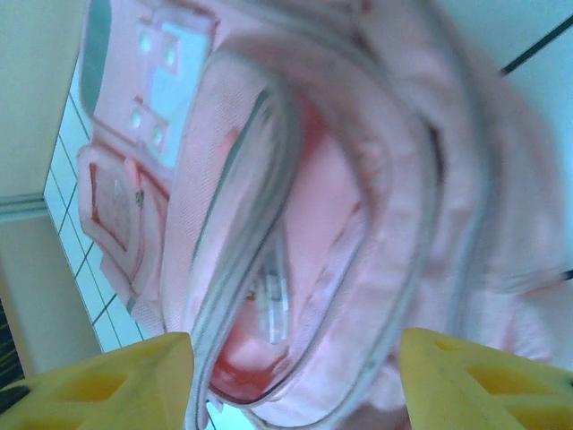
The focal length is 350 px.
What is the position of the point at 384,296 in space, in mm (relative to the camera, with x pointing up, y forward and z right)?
(-39, 180, 50)

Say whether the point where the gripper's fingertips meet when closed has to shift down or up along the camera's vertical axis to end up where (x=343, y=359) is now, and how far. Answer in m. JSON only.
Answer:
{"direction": "down", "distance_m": 0.047}

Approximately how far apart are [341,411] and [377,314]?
7.8 centimetres

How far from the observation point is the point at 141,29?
0.849 ft

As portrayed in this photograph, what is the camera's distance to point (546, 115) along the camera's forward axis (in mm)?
165

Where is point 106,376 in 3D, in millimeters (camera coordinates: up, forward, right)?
(-32, 71, -36)

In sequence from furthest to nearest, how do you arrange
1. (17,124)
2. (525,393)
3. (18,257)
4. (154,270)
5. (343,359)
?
(18,257) > (17,124) > (154,270) > (343,359) > (525,393)

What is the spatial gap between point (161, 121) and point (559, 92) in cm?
24.3

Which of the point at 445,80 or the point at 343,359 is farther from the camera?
the point at 343,359

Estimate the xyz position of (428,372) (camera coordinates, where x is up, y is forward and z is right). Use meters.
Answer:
(-0.033, 0.075, 0.030)

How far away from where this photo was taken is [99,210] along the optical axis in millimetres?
378

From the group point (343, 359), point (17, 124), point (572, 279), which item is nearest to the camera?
point (572, 279)

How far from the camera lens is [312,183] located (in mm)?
193

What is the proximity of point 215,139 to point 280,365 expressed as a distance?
153 mm

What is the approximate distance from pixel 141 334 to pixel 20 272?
389 mm

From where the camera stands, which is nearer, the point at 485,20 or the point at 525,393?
the point at 525,393

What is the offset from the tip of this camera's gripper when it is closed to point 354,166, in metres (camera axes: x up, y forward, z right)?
(0.061, 0.089, 0.033)

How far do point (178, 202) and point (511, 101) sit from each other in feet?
0.691

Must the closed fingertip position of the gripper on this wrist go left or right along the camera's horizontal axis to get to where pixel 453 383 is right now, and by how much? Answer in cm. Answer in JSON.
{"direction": "right", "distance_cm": 2.8}

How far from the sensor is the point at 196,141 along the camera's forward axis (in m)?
0.222

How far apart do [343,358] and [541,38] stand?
18.9 cm

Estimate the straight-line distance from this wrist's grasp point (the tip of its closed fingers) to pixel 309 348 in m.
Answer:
0.132

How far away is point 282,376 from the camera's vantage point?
0.238 m

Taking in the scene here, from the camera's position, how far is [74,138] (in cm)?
56.5

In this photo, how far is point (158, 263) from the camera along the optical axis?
1.022ft

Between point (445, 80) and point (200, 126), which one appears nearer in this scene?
point (445, 80)

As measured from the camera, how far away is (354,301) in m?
0.188
